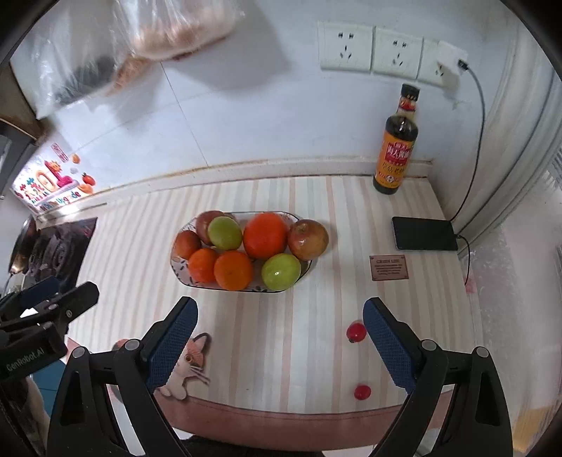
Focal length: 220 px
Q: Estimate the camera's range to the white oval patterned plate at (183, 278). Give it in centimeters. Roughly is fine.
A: 38 centimeters
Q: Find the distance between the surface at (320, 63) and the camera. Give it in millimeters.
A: 265 millimeters
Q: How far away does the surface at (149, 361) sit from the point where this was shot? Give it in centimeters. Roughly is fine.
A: 6 centimeters
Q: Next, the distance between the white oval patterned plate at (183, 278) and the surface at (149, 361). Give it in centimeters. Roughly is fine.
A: 35 centimeters
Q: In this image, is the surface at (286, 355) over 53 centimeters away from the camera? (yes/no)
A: no
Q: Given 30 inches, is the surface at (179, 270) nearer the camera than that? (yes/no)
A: yes
